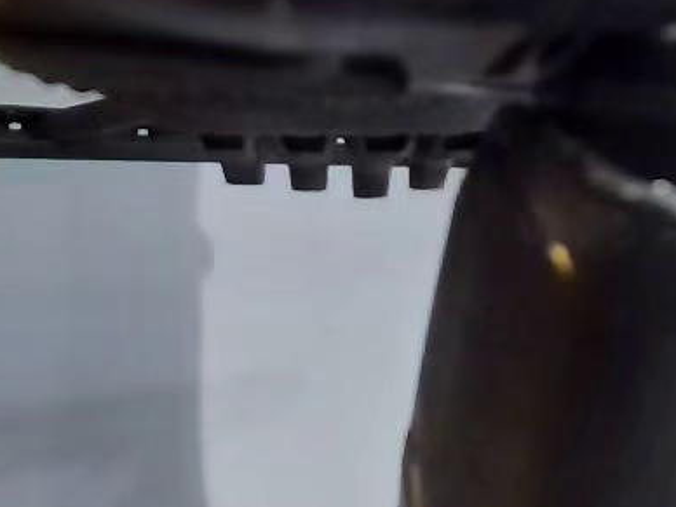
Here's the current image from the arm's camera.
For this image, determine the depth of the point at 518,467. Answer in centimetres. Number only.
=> 5.7
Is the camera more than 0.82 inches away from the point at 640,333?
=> yes
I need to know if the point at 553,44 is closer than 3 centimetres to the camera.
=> no
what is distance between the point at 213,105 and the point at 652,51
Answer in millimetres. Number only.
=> 46
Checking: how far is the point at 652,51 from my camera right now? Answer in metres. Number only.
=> 0.049
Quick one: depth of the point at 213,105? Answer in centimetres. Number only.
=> 6.1
